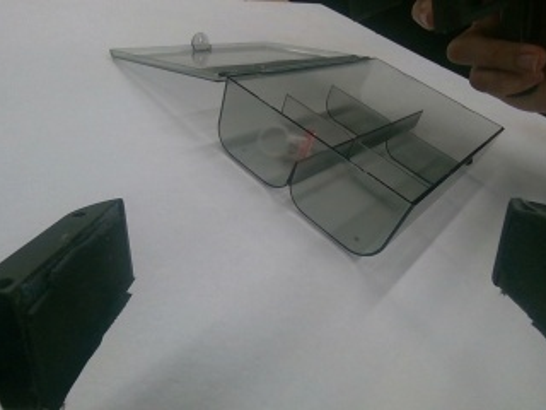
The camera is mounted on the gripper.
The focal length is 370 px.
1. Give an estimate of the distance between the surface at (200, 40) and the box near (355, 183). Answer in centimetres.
The vector from the surface at (200, 40) to the box near (355, 183) has a length of 25.0 cm.
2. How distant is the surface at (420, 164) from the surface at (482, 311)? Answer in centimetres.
The estimated distance from the surface at (420, 164) to the surface at (482, 311) is 13.4 cm.
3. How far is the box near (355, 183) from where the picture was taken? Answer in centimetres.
From the lens, the box near (355, 183) is about 17.8 cm away.
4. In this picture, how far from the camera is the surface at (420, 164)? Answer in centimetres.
From the viewpoint of this photo, the surface at (420, 164) is 29.3 cm away.
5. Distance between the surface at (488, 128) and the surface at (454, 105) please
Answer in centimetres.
The surface at (454, 105) lies at a distance from the surface at (488, 128) of about 3.2 cm.
